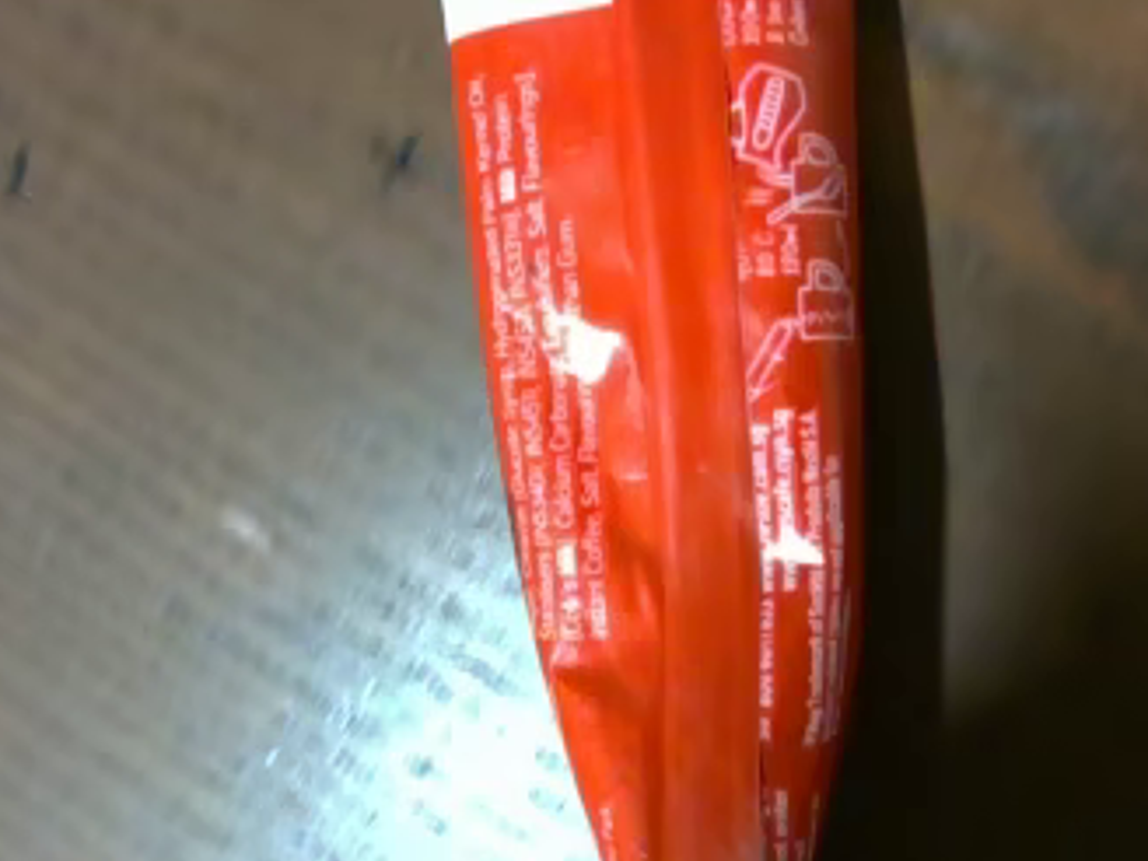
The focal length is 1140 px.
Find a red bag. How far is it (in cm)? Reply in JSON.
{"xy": [652, 78], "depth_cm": 8.0}
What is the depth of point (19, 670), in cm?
11.2
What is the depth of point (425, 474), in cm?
9.8
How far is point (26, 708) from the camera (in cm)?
11.3
